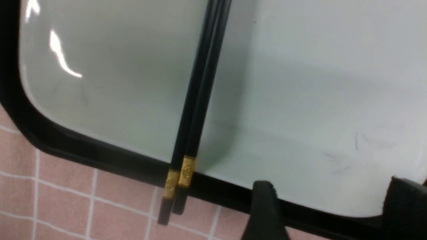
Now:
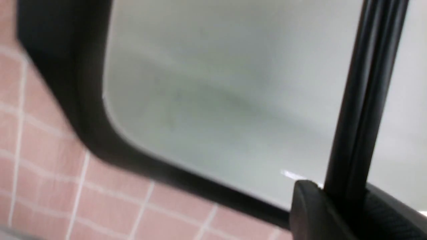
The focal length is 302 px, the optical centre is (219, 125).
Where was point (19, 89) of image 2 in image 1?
out of view
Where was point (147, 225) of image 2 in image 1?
[99, 221]
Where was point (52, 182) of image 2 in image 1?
[12, 182]
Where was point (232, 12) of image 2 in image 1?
out of view
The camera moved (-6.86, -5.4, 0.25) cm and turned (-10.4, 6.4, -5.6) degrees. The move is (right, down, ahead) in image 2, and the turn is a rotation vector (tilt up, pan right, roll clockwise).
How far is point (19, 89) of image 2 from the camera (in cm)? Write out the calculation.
In image 1: out of view, so can't triangulate
Depth by eye ≈ 17.9 cm
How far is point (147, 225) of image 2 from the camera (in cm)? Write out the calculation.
In image 1: (99, 221)
Lens distortion: small
Corrected for the turn = (99, 221) rotated by (10.4, -6.4, 5.6) degrees = (57, 153)
Shift in x = 57 − 147 = -90 px
Pixels from centre = 57 − 219 = -162 px
Depth = (focal length × move right − pixels from centre × move ahead) ÷ shift = (302 × (-6.86) − (-162) × 0.25) ÷ (-90) = (-2071.72 − (-40.5)) ÷ (-90) = -2031.22 ÷ (-90) = 22.6 cm
